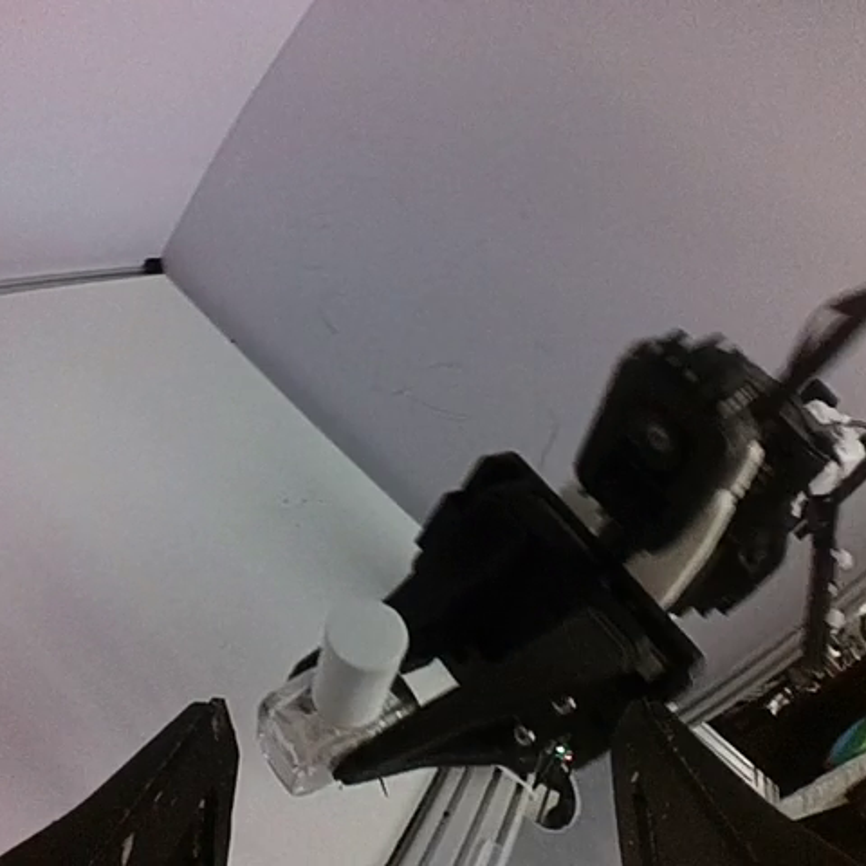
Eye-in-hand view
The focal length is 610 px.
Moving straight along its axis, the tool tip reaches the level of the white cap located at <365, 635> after three centimetres.
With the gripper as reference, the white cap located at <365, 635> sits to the left.
